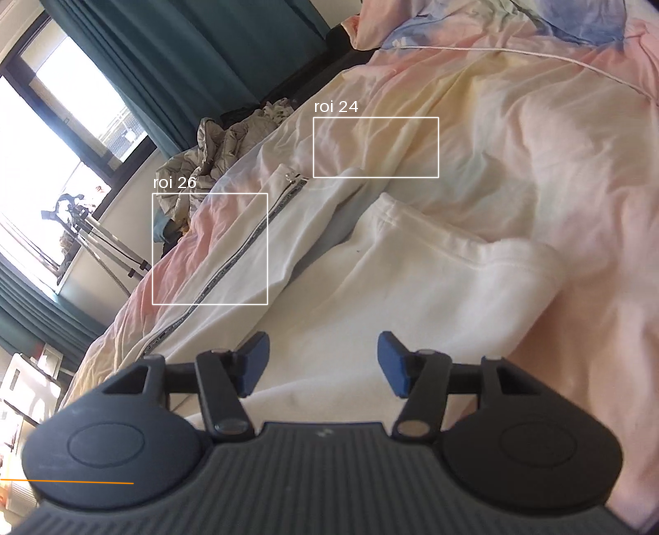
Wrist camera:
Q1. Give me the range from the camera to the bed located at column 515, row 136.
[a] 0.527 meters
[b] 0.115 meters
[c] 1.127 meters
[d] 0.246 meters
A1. [d] 0.246 meters

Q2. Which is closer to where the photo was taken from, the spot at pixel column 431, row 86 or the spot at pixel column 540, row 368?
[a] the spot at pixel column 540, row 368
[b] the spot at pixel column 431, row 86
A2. [a] the spot at pixel column 540, row 368

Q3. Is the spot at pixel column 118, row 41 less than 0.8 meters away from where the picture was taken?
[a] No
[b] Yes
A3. [a] No

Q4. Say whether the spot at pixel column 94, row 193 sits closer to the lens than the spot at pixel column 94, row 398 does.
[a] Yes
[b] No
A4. [b] No

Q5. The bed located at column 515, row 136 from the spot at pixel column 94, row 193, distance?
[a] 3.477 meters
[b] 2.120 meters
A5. [b] 2.120 meters

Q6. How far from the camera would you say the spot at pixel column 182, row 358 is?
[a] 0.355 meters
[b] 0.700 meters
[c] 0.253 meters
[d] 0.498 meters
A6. [a] 0.355 meters

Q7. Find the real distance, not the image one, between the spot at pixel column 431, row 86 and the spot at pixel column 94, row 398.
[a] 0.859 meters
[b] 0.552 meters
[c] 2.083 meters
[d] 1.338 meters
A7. [b] 0.552 meters

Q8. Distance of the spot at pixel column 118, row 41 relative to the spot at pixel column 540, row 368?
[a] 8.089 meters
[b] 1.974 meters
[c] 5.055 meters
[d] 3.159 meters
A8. [b] 1.974 meters

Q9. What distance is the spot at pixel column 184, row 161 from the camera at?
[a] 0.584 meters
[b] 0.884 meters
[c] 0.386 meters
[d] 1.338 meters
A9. [d] 1.338 meters

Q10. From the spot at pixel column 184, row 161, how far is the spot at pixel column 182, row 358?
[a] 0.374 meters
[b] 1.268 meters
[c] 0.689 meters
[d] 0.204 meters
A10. [b] 1.268 meters

